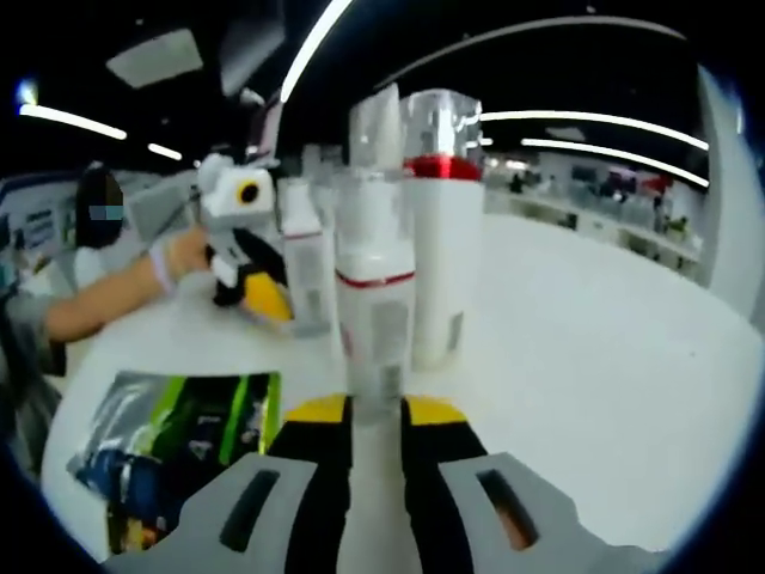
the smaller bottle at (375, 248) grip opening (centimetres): 3
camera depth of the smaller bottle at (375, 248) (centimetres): 9
